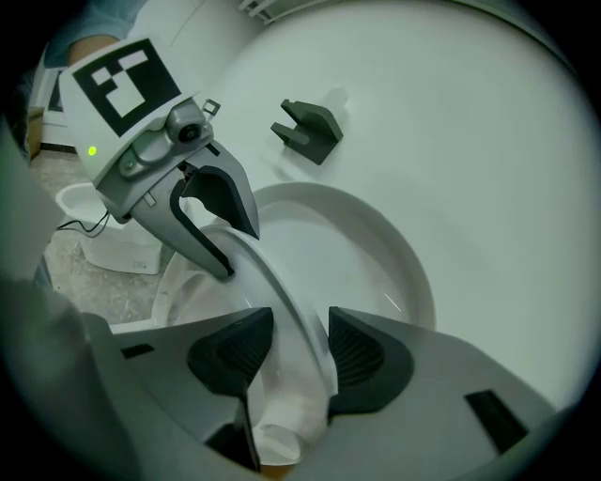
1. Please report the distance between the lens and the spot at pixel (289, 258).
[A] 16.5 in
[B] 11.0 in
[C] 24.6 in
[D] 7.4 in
D
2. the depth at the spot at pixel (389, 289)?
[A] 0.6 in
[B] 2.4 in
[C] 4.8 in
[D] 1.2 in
C
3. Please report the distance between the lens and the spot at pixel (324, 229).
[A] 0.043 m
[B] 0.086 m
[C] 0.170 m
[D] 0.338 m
C
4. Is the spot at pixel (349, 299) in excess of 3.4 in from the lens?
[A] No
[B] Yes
B
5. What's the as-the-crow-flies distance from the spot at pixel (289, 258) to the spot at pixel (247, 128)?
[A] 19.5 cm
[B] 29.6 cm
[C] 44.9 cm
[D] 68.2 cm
D
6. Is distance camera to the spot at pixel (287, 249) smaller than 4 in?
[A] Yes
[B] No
B
